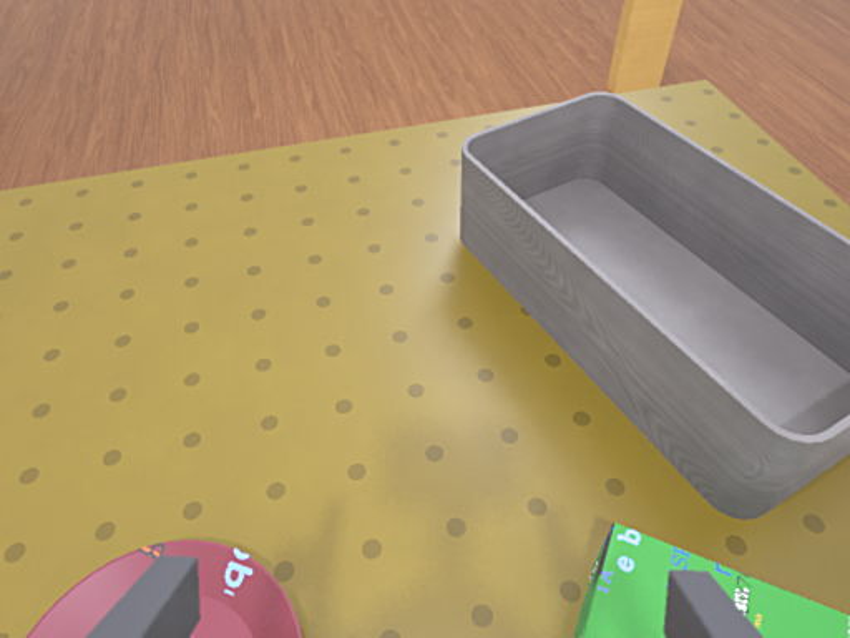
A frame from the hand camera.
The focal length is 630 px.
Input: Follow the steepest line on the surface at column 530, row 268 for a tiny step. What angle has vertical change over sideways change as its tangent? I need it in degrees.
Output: 90
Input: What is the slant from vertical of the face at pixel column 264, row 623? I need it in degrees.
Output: 57
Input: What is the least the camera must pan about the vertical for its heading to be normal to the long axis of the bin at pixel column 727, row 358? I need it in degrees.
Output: 60
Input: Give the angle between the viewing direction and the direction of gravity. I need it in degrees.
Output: 42
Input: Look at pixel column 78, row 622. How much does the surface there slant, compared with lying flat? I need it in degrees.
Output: 33
